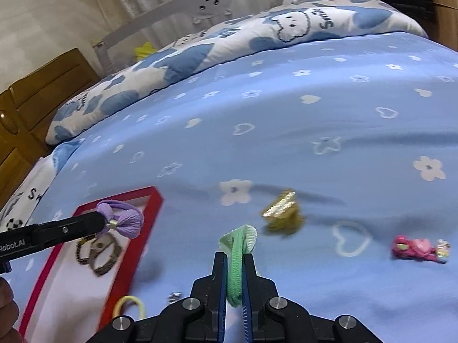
Question: If the pink clip at pixel [418, 248] and the gold clip at pixel [281, 217] swapped places, on which side of the pink clip at pixel [418, 248] would the gold clip at pixel [281, 217] then be in the image, left or right?
A. right
B. left
Answer: A

Question: Between the claim that the gold clip at pixel [281, 217] is further left than the pink clip at pixel [418, 248] and the claim that the pink clip at pixel [418, 248] is further left than the gold clip at pixel [281, 217], which is mistaken, the second claim or the first claim?
A. the first claim
B. the second claim
Answer: B

